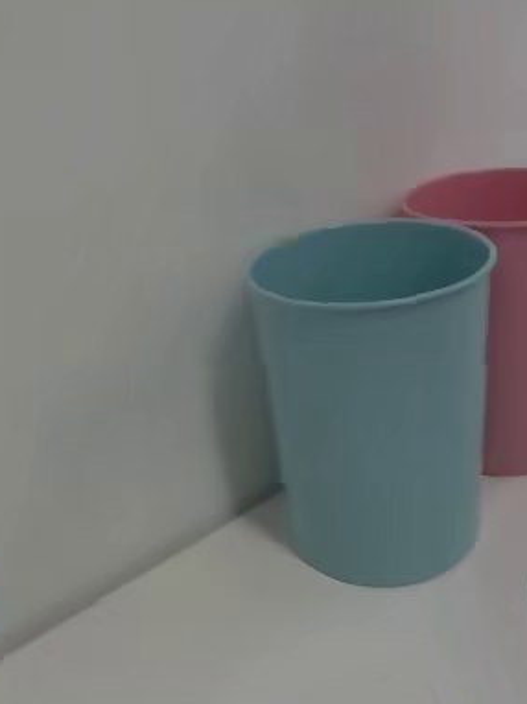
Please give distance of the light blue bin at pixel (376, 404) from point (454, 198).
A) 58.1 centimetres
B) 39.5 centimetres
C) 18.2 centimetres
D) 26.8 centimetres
D
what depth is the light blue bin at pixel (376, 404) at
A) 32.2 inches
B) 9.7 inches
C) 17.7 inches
C
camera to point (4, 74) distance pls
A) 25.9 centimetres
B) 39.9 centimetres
B
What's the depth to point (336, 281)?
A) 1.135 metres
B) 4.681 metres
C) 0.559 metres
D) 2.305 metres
C
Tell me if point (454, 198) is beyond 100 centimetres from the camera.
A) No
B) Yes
A
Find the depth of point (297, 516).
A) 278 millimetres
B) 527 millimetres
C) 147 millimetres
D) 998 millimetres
B
